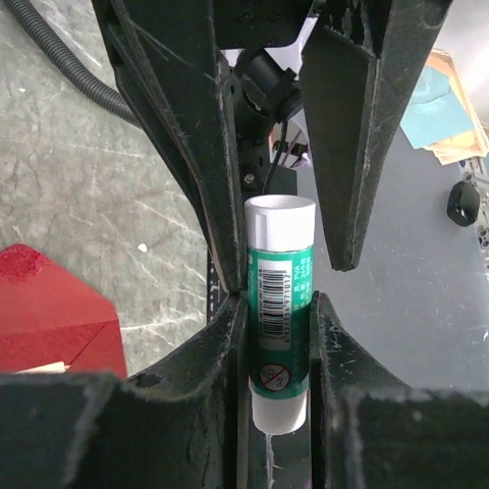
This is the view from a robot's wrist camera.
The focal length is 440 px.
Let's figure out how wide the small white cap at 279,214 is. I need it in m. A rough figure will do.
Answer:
Probably around 0.02 m.
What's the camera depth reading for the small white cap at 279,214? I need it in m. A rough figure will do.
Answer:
It's about 0.11 m away.
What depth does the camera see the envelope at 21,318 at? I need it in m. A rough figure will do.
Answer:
Looks like 0.39 m.
